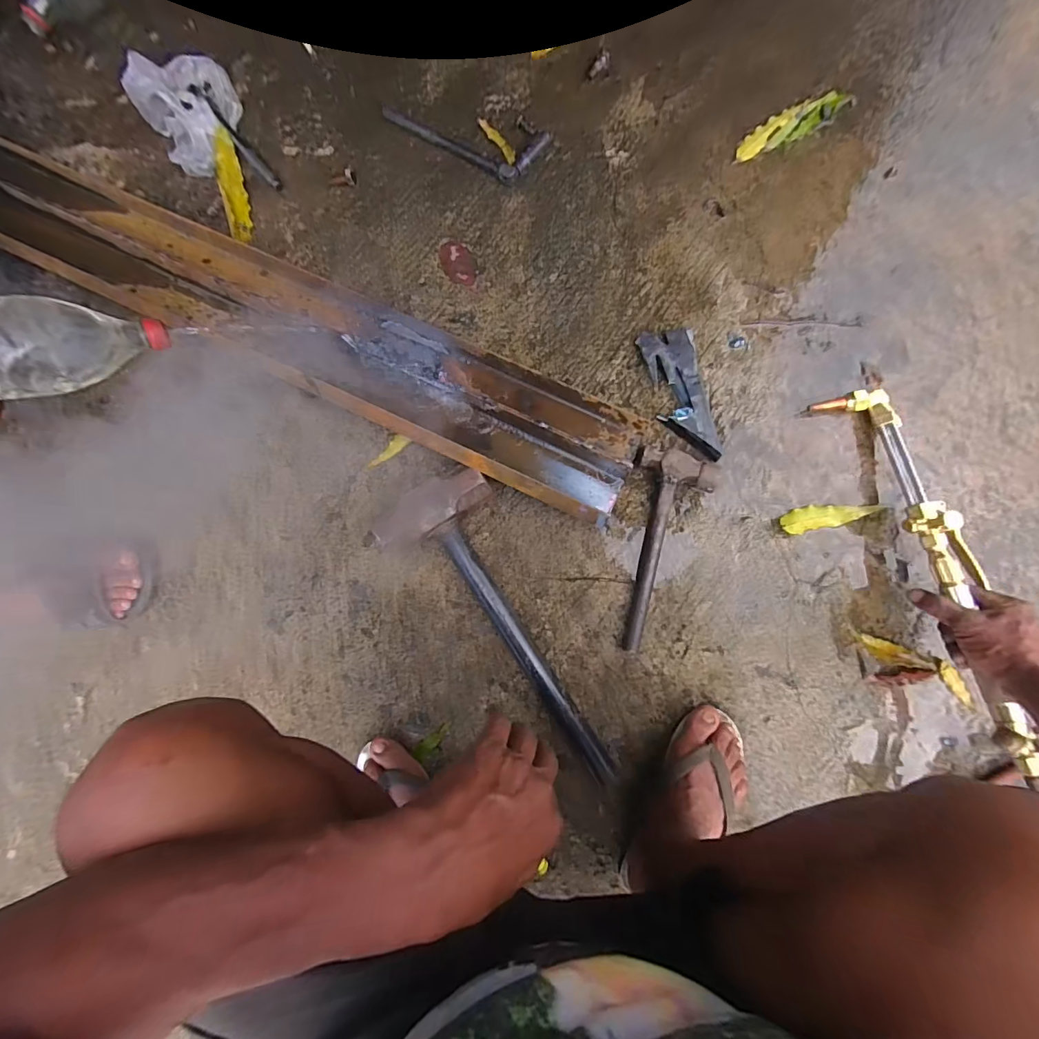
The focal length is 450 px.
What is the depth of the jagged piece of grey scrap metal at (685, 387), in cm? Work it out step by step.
Edge pixels: (674, 329), (709, 460)
Physical span across the line of sight ≈ 18.3 cm
Span in pixels = √((709 - 674)² + (460 - 329)²) = 136 px
Distance from the camera = focal length × physical span / span in pixels = 450 × 18.3 / 136 = 60.6 cm
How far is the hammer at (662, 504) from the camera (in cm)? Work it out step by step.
Edge pixels: (709, 462), (622, 648)
Physical span across the line of sight ≈ 26.9 cm
Span in pixels = √((709 - 622)² + (648 - 462)²) = 205 px
Distance from the camera = focal length × physical span / span in pixels = 450 × 26.9 / 205 = 59.0 cm
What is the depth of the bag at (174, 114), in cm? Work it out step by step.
Edge pixels: (128, 50), (214, 175)
Physical span across the line of sight ≈ 22.0 cm
Span in pixels = √((214 - 128)² + (175 - 50)²) = 152 px
Distance from the camera = focal length × physical span / span in pixels = 450 × 22.0 / 152 = 65.1 cm
